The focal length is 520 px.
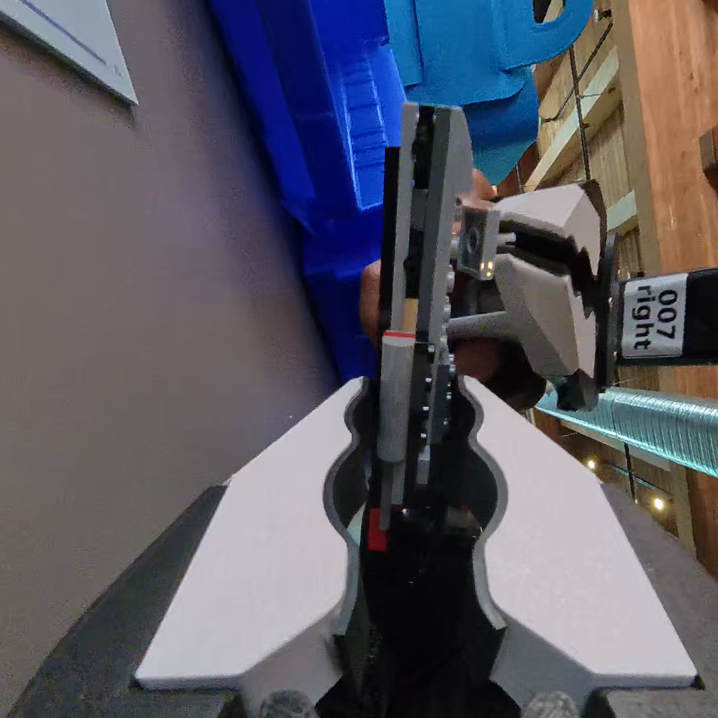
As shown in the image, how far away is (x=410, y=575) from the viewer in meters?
0.144

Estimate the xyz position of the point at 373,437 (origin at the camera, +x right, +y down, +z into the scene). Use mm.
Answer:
(5, 21, 132)

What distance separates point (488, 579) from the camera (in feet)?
0.228

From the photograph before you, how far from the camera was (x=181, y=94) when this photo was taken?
22.4 cm

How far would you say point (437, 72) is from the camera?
595 mm

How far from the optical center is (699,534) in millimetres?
3537

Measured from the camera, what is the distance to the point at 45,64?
13.4 cm

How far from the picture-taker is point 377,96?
1.555ft

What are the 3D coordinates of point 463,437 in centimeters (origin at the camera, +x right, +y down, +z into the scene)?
(2.7, 2.0, 12.5)

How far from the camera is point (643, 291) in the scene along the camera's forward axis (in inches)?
9.76

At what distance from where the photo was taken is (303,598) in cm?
7.0

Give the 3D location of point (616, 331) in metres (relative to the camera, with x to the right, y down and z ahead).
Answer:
(0.129, -0.012, 0.245)
